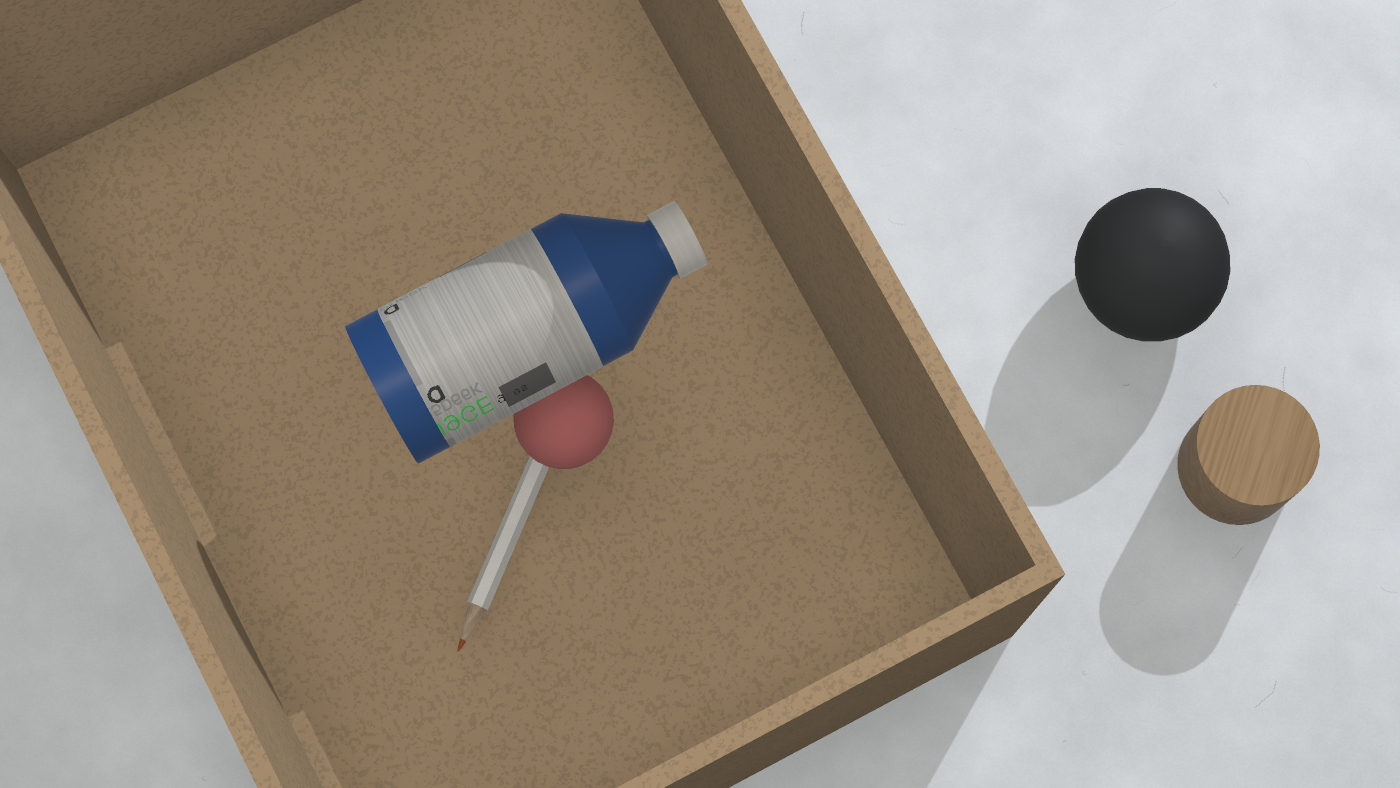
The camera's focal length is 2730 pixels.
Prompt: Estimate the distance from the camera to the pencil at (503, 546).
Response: around 1176 millimetres

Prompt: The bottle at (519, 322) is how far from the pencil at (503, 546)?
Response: around 120 millimetres

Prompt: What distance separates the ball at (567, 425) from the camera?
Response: around 1146 millimetres

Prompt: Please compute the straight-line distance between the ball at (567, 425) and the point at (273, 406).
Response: around 142 millimetres

